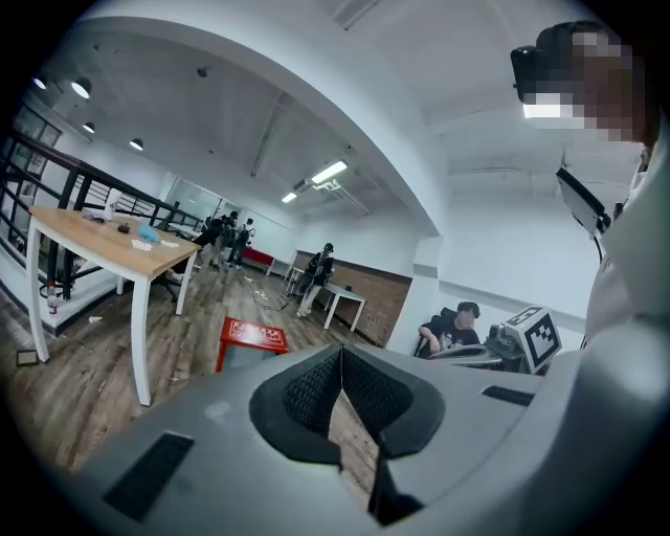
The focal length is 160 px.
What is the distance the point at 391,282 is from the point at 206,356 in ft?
9.54

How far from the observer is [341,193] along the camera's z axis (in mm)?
3421

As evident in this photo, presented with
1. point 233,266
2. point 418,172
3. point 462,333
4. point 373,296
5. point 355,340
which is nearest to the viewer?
point 462,333

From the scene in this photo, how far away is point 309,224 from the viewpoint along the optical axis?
21.280 feet

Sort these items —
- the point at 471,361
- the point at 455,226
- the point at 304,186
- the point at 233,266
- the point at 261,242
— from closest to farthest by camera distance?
the point at 471,361
the point at 455,226
the point at 304,186
the point at 233,266
the point at 261,242

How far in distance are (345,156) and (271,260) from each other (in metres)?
4.58

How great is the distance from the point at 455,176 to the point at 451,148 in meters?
0.49

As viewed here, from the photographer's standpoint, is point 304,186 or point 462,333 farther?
point 304,186

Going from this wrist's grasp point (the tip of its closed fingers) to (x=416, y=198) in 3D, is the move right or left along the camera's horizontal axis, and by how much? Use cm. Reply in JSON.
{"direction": "right", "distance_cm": 87.2}

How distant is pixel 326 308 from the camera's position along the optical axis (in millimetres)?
4122

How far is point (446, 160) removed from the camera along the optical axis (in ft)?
6.48

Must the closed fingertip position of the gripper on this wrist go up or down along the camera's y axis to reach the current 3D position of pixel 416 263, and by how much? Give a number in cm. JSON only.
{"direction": "up", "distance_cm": 10.8}

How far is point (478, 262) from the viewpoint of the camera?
1793mm

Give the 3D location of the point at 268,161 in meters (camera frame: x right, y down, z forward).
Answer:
(-2.185, -3.228, 4.103)

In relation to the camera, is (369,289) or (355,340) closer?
(355,340)

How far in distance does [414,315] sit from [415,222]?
175.4 centimetres

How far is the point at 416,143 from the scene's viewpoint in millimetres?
1514

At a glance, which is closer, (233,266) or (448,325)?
(448,325)

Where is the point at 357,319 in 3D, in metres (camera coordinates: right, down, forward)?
(0.376, 1.129, 3.257)

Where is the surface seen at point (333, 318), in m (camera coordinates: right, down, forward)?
(-0.150, 1.231, 3.636)

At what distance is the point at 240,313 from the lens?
1.96 meters

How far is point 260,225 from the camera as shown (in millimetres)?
5706

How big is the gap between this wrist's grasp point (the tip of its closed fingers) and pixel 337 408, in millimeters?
1409

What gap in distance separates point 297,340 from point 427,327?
161.5 centimetres

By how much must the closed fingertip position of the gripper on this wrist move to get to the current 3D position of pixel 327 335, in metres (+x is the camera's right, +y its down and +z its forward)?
(-0.220, 1.101, 2.417)

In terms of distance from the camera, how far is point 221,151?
4.05 m

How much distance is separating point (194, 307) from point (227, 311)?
443mm
